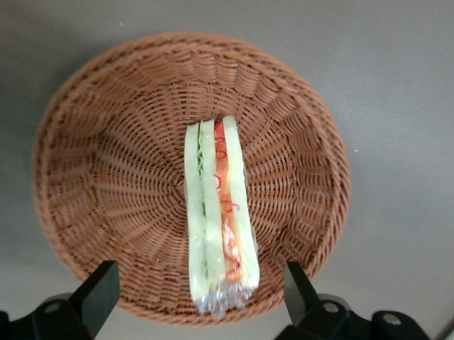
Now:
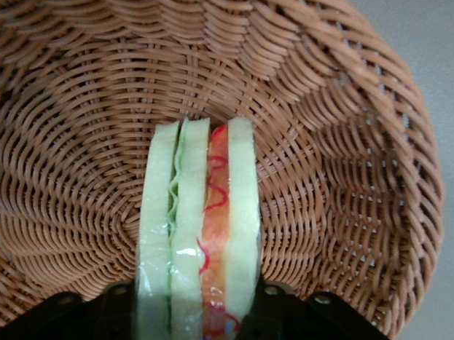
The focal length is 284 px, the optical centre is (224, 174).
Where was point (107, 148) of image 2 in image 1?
[166, 140]
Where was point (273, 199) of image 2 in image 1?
[261, 163]
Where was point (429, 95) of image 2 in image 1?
[344, 97]
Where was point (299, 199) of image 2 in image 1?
[276, 163]
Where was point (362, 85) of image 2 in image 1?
[291, 94]
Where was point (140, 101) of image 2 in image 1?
[184, 113]
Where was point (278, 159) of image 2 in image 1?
[262, 139]
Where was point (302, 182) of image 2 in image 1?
[277, 152]
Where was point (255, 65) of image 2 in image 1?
[243, 89]
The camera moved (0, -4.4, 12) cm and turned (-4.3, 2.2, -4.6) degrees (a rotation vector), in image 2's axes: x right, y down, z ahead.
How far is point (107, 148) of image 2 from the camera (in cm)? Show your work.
In image 1: (166, 140)
Lens distortion: small
Corrected for the turn = (166, 140) rotated by (4.3, -2.2, 4.6) degrees = (158, 113)
Shift in x = 158 - 107 = 51 px
Pixels from centre = 158 - 224 = -66 px
Depth = (focal length * move right - pixels from centre * move ahead) / shift = (284 * 0 - (-66) * 12) / 51 = (0 - (-792)) / 51 = 792 / 51 = 15.5 cm
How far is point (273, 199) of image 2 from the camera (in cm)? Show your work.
In image 1: (261, 163)
Lens distortion: small
Corrected for the turn = (261, 163) rotated by (4.3, -2.2, 4.6) degrees = (252, 144)
Shift in y = 144 - 199 = -55 px
Pixels from centre = 144 - 174 = -30 px
Depth = (focal length * move down - pixels from centre * move ahead) / shift = (284 * (-4.4) - (-30) * 12) / (-55) = (-1249.6 - (-360)) / (-55) = -889.6 / (-55) = 16.2 cm
